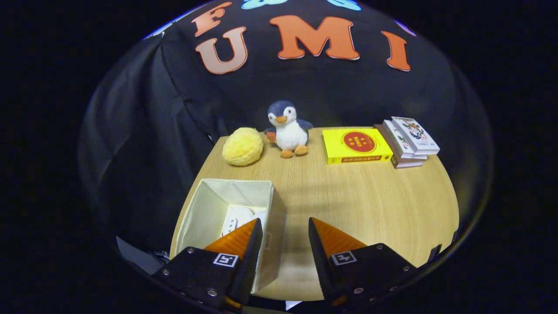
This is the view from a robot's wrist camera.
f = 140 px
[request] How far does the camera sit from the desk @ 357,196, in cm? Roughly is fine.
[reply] approx. 38 cm
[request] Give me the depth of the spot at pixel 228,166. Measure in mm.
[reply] approx. 579 mm
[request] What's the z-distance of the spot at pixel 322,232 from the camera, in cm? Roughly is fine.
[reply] approx. 11 cm
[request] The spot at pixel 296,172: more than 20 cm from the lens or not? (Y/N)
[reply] Y
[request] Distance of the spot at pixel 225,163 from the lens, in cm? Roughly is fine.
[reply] approx. 60 cm
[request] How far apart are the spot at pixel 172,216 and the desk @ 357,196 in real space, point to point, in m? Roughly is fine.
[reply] approx. 1.17 m
